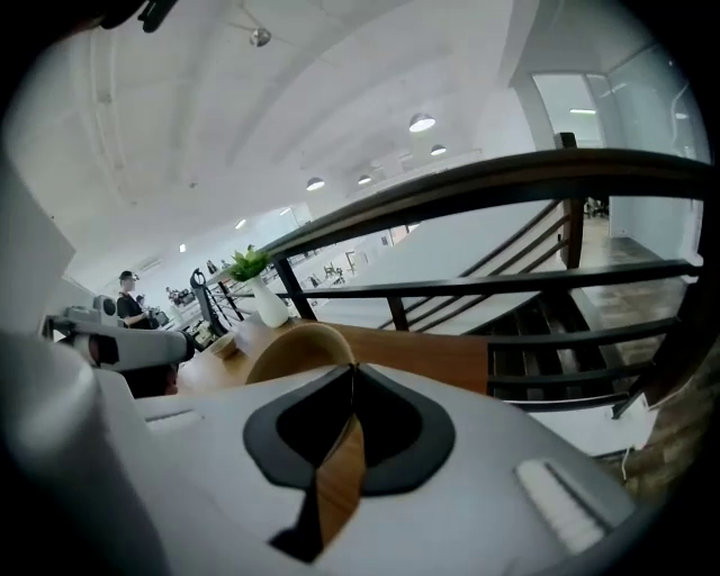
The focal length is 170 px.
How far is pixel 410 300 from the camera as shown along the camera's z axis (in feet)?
7.488

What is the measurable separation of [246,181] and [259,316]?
5.104 m

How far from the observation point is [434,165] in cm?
544.8

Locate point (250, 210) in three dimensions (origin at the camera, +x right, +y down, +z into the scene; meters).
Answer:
(-3.049, -2.071, 4.304)

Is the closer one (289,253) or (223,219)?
(289,253)

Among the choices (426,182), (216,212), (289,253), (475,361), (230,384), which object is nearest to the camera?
(475,361)

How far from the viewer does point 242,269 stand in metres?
0.509

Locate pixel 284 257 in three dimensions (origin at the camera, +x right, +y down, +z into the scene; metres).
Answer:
(-0.265, -0.093, 0.607)

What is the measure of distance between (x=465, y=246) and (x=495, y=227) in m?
0.356

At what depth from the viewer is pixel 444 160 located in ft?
16.999

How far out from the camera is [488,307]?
162.0 cm

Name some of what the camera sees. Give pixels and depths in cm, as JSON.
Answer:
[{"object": "dark railing", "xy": [471, 181], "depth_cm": 22.9}]

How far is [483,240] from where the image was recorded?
142.3cm

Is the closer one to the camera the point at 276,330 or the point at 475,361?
the point at 475,361

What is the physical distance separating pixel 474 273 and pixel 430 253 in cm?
52.6

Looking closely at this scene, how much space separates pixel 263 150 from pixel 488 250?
17.511 ft

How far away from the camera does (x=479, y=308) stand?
1.690 metres

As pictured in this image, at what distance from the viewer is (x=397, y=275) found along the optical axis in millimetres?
2196
